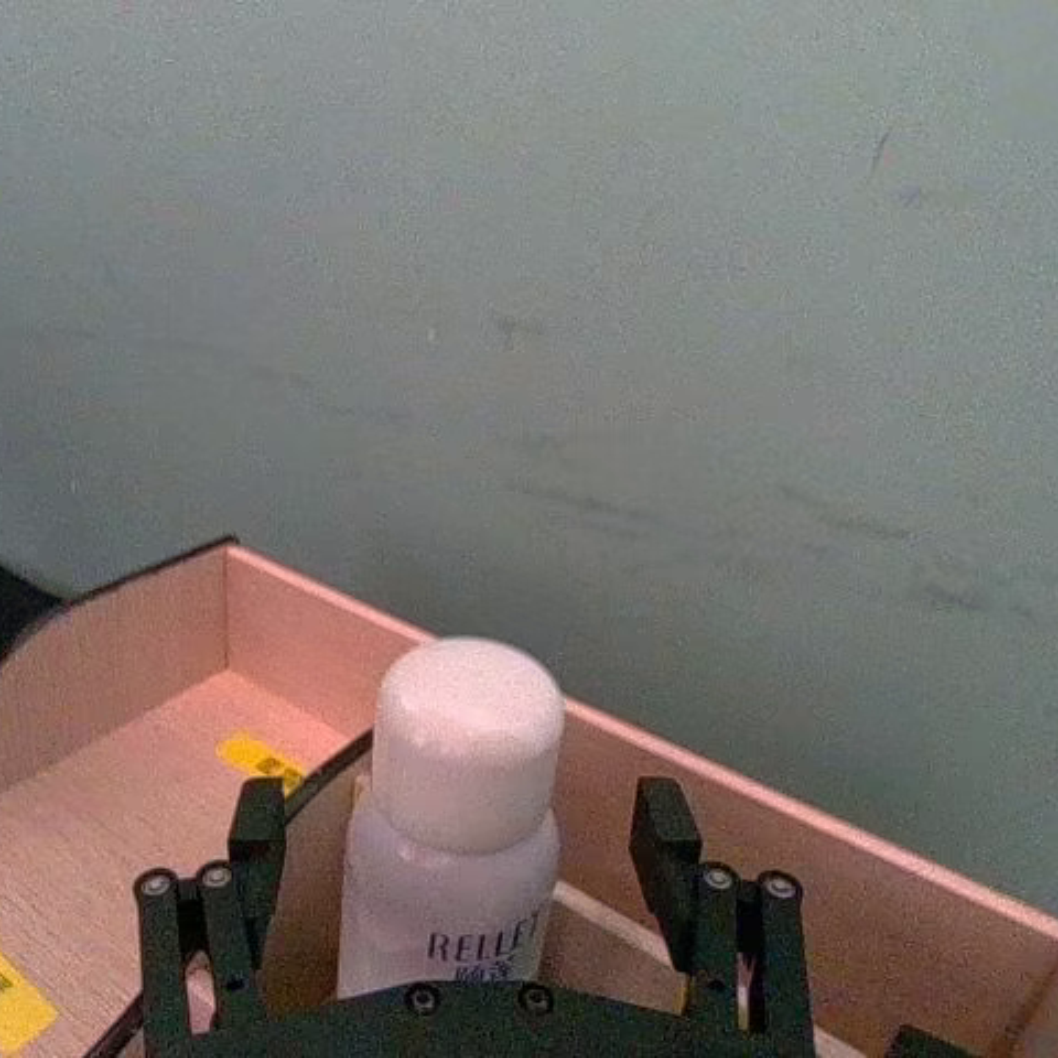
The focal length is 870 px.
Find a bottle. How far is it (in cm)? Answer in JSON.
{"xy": [452, 832], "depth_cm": 15.6}
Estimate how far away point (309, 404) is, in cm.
38.4
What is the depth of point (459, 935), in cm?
16.1
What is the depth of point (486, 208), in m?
0.306
